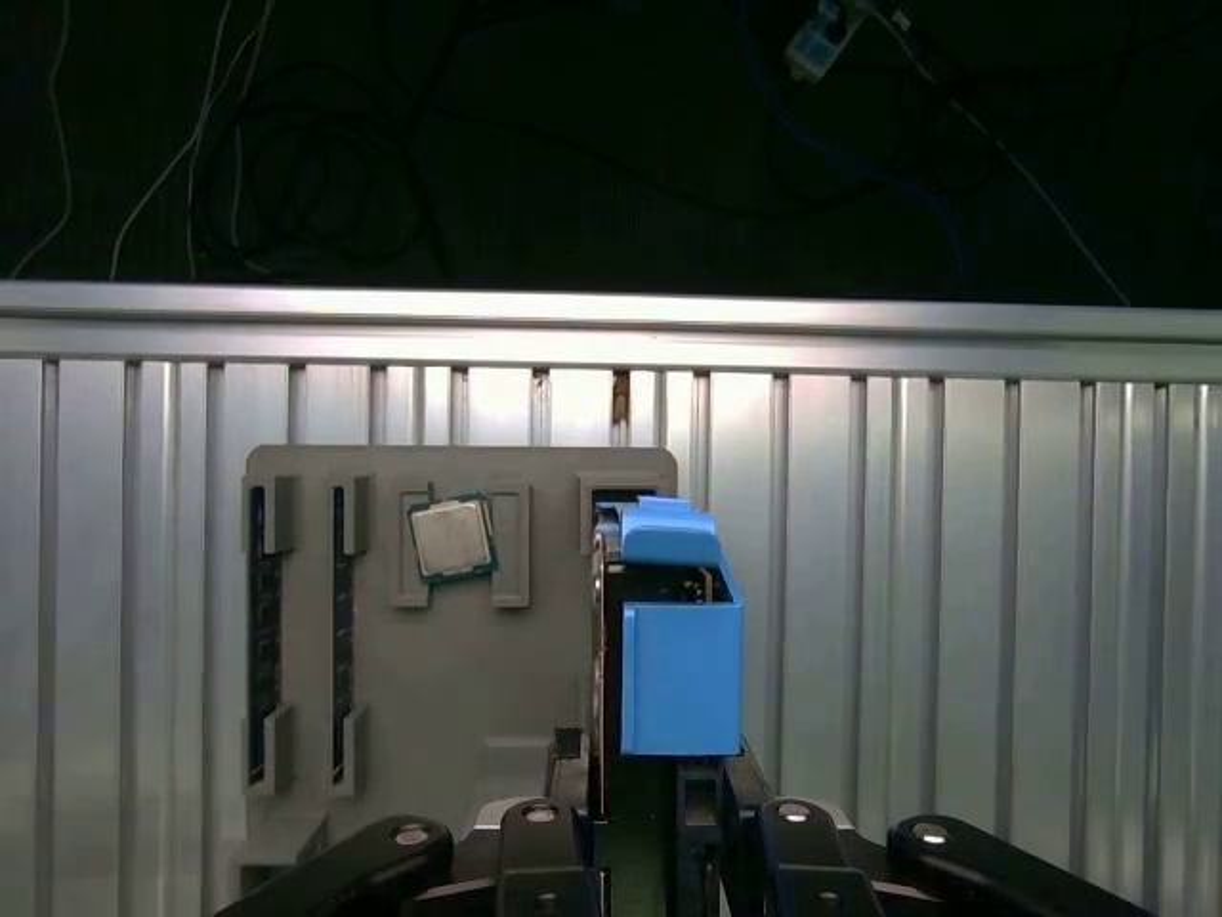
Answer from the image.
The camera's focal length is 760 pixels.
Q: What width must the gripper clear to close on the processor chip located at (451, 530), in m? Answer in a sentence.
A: The estimated width of the processor chip located at (451, 530) is 0.035 m.
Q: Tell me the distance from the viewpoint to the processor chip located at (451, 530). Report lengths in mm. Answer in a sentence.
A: The z-distance from the camera to the processor chip located at (451, 530) is 352 mm.
